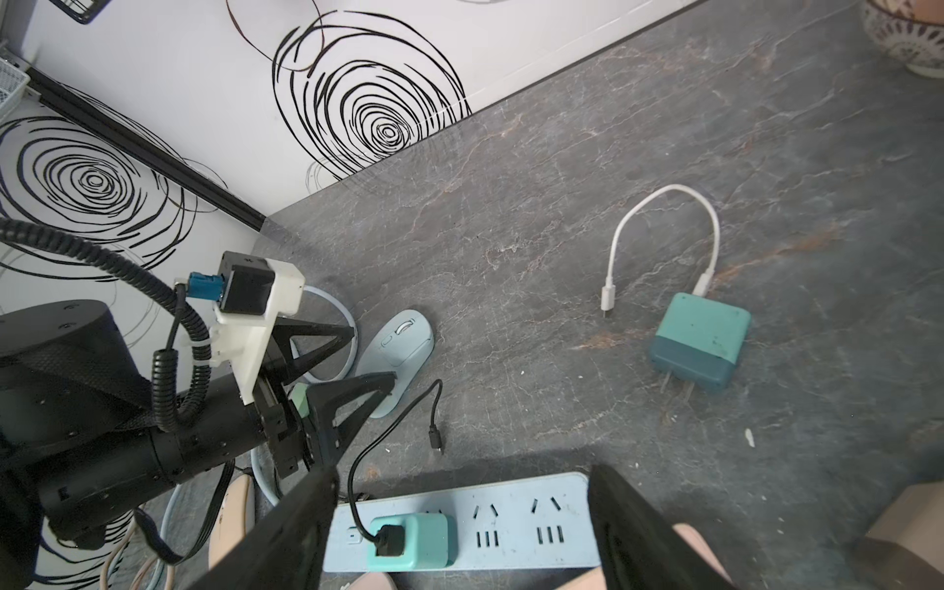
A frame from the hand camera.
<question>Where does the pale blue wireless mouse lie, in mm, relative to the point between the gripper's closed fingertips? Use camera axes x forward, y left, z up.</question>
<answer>(224, 62, -2)</answer>
